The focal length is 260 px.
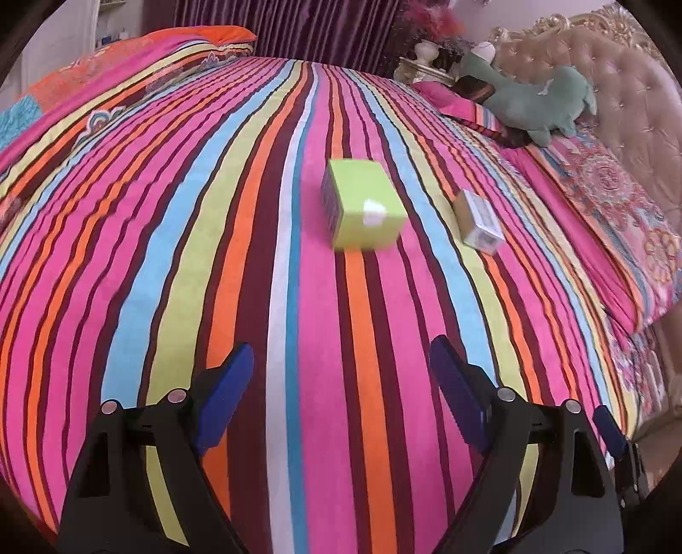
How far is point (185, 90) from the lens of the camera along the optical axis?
42.5 cm

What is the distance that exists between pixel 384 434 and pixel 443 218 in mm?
254

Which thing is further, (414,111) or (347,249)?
(414,111)

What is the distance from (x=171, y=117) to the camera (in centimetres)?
32.5

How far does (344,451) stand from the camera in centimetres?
13.2

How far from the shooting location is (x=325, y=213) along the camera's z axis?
0.24 metres

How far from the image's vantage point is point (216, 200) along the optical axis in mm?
229

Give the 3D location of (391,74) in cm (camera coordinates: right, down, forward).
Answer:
(41.0, -162.6, 162.5)

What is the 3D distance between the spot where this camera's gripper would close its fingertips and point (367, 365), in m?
0.05

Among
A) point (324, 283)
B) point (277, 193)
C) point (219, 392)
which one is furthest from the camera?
point (277, 193)

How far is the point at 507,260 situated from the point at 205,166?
39.0 cm

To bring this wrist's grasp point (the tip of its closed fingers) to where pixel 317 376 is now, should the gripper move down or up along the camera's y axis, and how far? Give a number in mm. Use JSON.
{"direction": "down", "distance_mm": 29}

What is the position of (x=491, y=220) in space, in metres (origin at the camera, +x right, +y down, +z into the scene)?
(0.184, -0.068, 0.277)

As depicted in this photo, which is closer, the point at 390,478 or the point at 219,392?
the point at 219,392

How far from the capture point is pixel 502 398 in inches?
2.55

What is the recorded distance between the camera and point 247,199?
239 millimetres

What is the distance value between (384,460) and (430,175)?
37.6 cm

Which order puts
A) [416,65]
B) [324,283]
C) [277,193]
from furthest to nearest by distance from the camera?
[416,65]
[277,193]
[324,283]

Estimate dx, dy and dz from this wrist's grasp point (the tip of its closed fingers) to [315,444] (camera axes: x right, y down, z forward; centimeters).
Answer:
(-1.5, 6.4, 0.1)

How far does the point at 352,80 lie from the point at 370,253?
34.92 inches

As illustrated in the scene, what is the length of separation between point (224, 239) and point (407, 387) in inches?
7.27

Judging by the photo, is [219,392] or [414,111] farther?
[414,111]

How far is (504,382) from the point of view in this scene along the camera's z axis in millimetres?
183

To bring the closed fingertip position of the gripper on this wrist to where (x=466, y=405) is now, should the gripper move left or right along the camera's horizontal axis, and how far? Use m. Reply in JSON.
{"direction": "right", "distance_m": 0.042}

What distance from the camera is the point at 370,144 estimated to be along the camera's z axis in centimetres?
38.4

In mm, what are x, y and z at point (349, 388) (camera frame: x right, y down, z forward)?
(5, 72, 158)

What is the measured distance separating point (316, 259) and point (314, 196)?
8.5 centimetres
